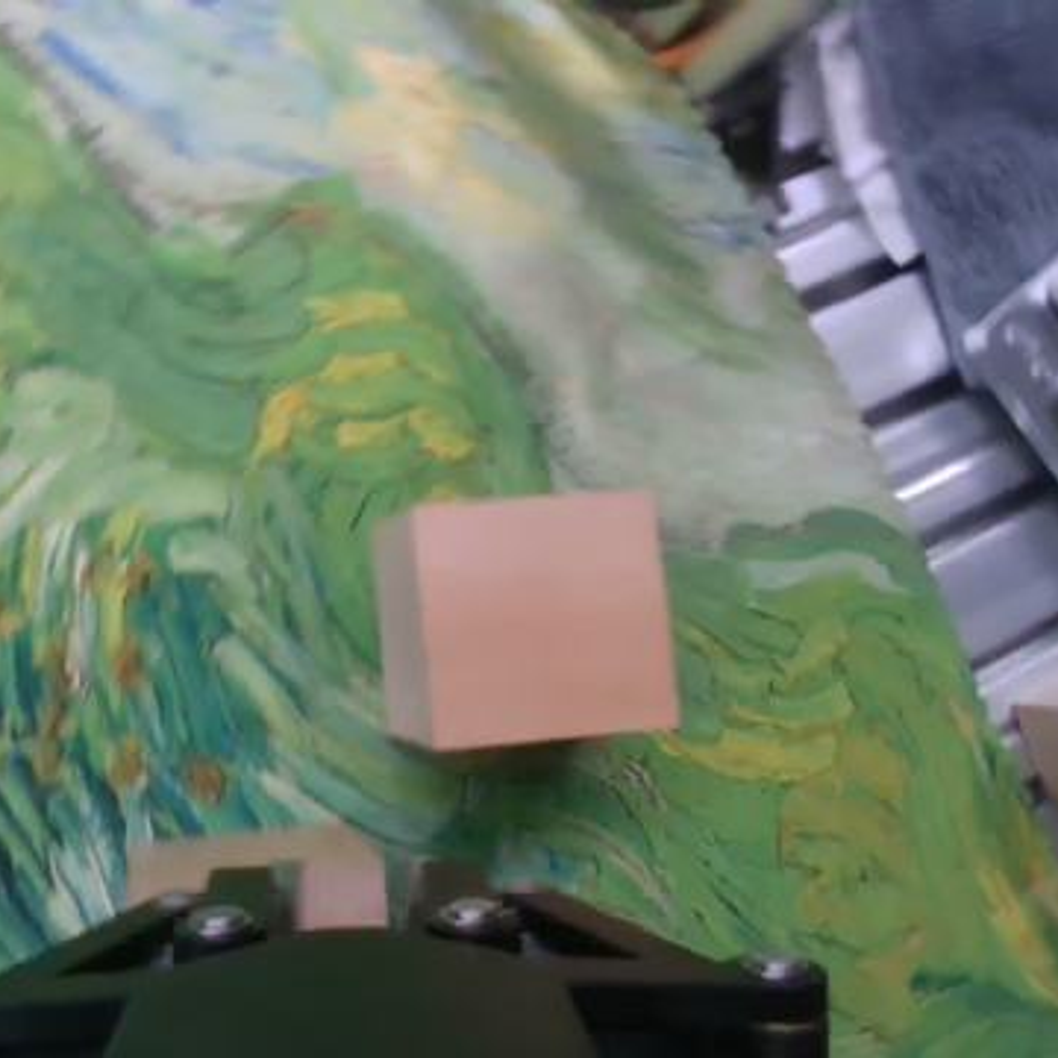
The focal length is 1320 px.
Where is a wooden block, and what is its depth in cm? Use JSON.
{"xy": [527, 648], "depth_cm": 31.0}
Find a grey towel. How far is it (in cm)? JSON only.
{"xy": [1038, 92], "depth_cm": 40.0}
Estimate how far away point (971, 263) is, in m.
0.40
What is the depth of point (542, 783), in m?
0.37
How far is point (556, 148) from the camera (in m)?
0.38
